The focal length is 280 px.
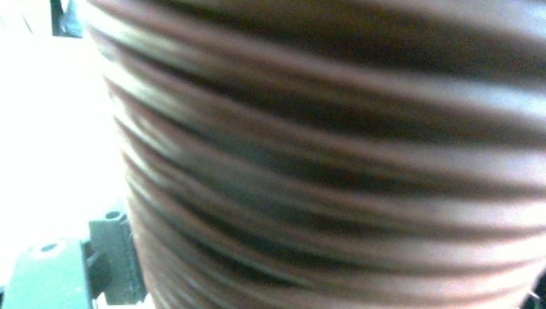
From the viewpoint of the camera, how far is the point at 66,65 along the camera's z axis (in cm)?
37.6

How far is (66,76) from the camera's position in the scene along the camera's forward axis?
0.36 m

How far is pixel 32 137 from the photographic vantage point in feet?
0.91

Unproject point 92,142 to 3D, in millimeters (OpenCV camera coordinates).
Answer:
(-196, -14, 300)

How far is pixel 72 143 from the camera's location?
0.951 feet

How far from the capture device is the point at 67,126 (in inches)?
11.92

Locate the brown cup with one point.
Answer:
(335, 160)

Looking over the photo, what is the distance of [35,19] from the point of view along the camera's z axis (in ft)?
4.17

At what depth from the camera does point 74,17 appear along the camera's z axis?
96.8 centimetres

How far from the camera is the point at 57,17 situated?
93.1 cm

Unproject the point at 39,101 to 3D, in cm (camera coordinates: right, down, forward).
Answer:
(-26.5, -6.1, 31.4)
